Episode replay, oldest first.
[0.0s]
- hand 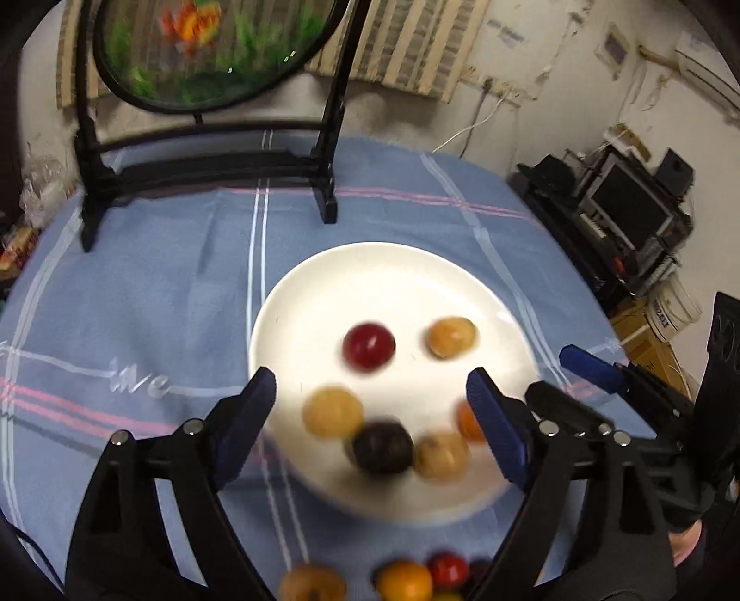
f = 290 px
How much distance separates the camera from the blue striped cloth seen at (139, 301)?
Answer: About 20.5 cm
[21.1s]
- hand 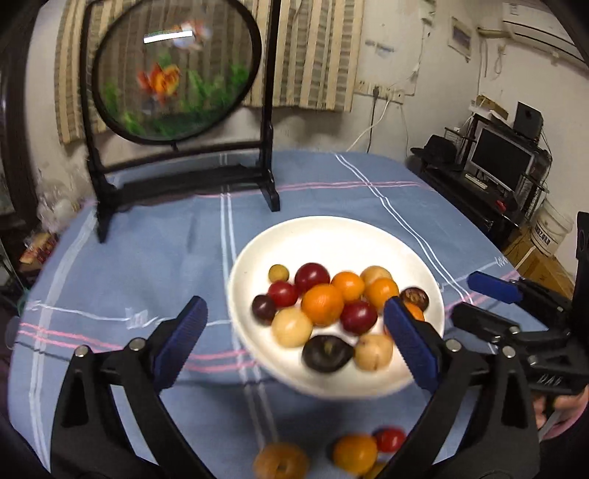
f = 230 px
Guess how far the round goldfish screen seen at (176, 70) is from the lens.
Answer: About 25.5 cm
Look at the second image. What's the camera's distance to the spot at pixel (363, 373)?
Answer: About 18.3 cm
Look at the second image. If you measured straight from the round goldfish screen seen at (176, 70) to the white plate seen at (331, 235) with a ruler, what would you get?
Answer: About 36.7 cm
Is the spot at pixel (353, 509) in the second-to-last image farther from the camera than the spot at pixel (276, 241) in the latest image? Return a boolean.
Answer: False
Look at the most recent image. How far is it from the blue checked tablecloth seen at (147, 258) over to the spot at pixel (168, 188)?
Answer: About 15.2 cm
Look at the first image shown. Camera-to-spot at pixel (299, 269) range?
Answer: About 23.9 cm
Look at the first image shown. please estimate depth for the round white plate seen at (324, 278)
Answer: About 25.5 cm
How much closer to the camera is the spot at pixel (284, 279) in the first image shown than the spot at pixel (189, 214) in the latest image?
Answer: 13.8 cm
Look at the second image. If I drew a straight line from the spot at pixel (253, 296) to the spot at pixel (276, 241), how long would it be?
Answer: About 8.6 cm
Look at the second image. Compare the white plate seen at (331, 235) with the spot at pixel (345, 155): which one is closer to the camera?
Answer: The white plate seen at (331, 235)
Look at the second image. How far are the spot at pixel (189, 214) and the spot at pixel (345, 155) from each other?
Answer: About 45.4 cm
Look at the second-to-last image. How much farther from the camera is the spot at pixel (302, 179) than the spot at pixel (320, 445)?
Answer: About 23.0 cm
